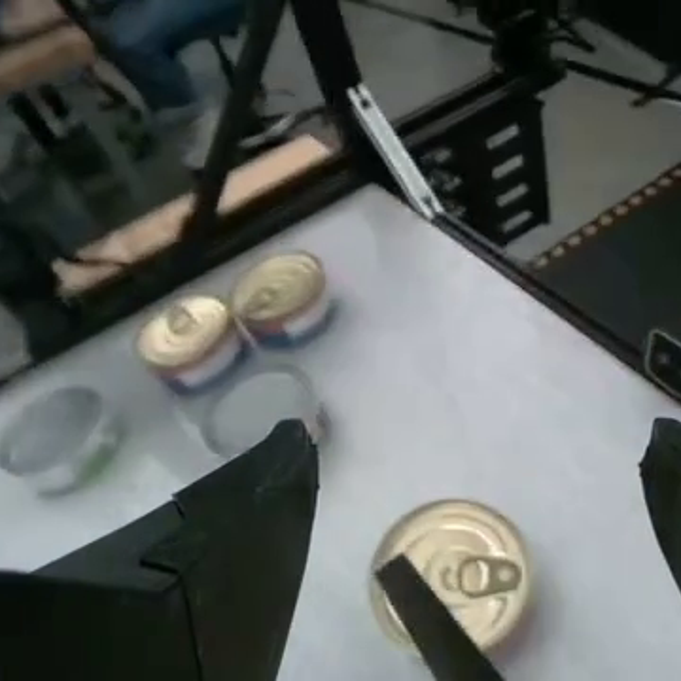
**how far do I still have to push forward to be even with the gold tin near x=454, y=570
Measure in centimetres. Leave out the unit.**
17.9

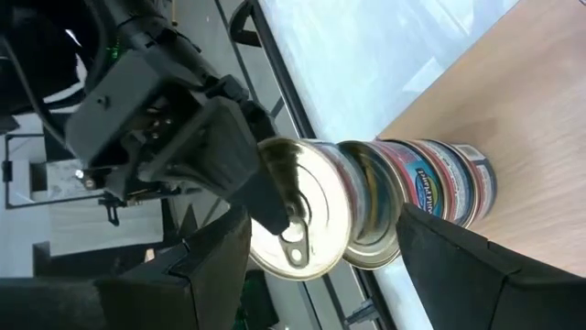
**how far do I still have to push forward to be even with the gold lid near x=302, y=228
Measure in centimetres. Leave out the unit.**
4.6

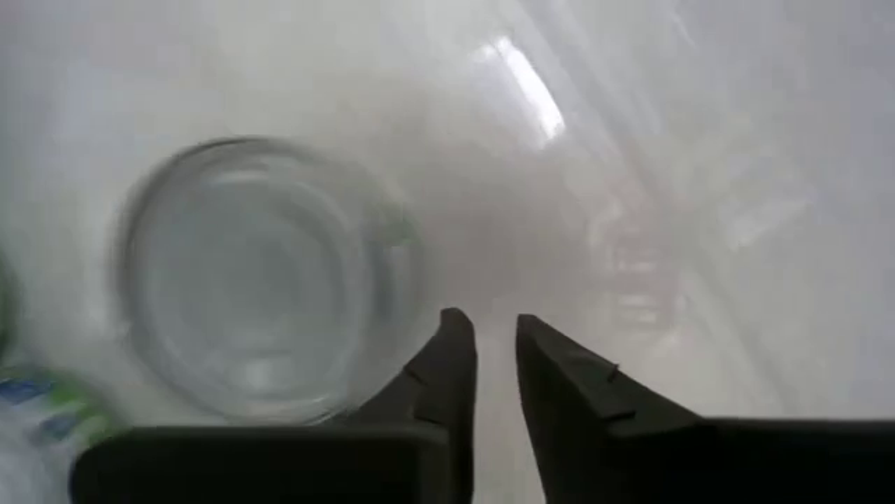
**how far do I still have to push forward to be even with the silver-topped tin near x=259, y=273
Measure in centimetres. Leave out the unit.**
5.2

